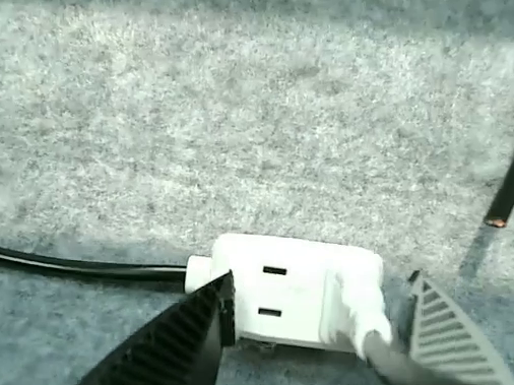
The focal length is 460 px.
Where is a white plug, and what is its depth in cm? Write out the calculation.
Location: (306, 293)
Opposite edges: (283, 343), (298, 240)
Size in pixels = sqrt((298 - 283)**2 + (343 - 240)**2) = 104 px
True size ~ 3.0 cm
Distance = focal length * true size / size in pixels = 460 * 3.0 / 104 = 13.3 cm
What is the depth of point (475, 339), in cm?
10.6
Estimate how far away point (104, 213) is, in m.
0.147
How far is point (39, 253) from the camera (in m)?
0.147
